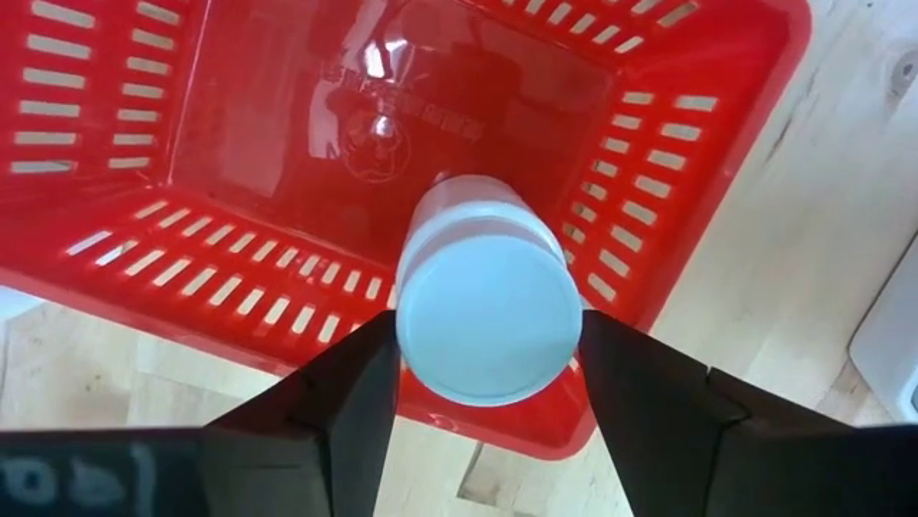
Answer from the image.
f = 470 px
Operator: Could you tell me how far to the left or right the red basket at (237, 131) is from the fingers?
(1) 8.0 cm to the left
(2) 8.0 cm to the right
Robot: 1
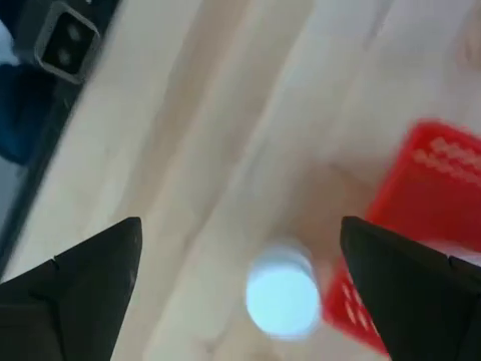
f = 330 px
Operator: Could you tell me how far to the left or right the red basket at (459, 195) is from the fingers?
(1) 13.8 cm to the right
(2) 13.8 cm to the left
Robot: 1
